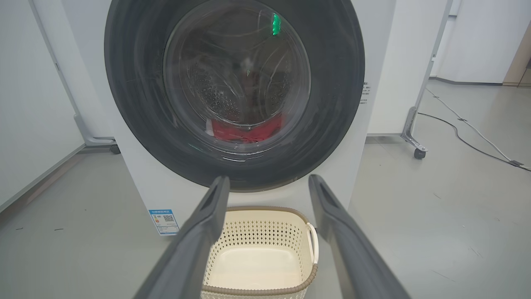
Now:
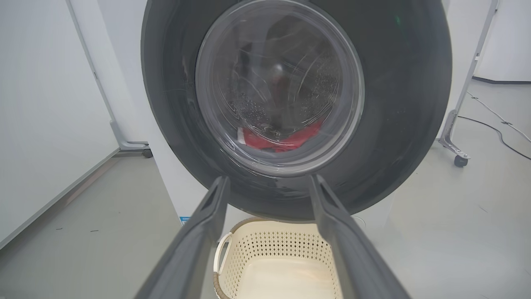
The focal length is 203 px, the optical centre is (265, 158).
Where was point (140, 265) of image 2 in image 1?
[108, 262]
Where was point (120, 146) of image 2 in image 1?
[85, 142]
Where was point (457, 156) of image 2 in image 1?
[416, 149]
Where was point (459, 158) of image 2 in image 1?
[418, 151]
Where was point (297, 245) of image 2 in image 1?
[267, 233]
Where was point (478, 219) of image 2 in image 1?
[432, 205]
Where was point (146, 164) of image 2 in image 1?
[113, 160]
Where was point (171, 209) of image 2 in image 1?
[139, 203]
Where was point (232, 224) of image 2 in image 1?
hidden
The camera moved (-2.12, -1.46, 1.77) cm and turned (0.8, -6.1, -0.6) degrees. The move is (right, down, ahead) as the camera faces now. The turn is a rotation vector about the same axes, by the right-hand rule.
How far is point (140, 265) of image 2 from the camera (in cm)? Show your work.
Match in image 1: (108, 262)
Lens distortion: too large to triangulate
Depth by eye ≈ 59.6 cm
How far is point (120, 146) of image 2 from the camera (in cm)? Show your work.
Match in image 1: (85, 142)
Lens distortion: too large to triangulate
Depth by eye ≈ 125.6 cm
